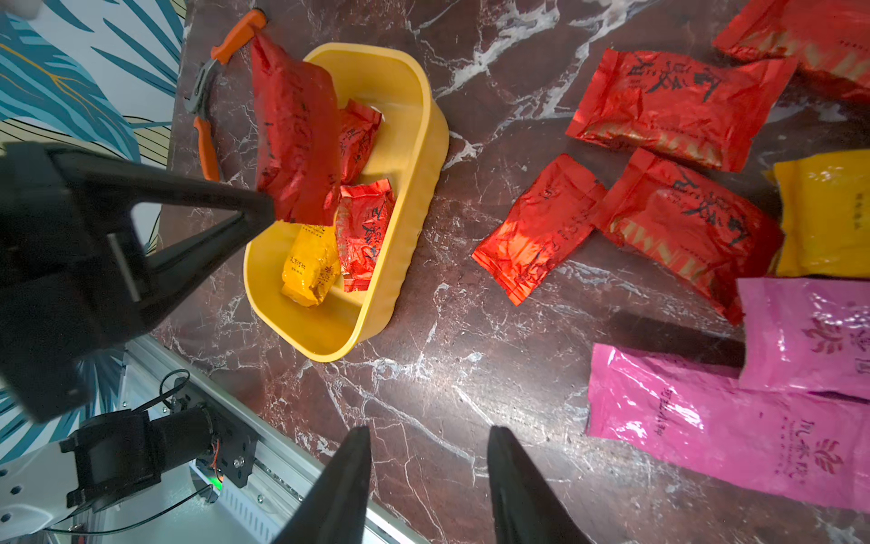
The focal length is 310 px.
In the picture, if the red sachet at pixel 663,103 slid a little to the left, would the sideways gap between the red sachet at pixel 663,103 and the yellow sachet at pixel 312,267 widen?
No.

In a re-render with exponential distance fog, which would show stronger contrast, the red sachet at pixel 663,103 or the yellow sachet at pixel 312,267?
The red sachet.

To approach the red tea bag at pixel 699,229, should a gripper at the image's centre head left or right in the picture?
Right.

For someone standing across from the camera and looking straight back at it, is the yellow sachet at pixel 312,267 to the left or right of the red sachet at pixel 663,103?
Right.

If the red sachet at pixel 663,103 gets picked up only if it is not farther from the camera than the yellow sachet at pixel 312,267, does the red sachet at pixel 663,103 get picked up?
Yes.

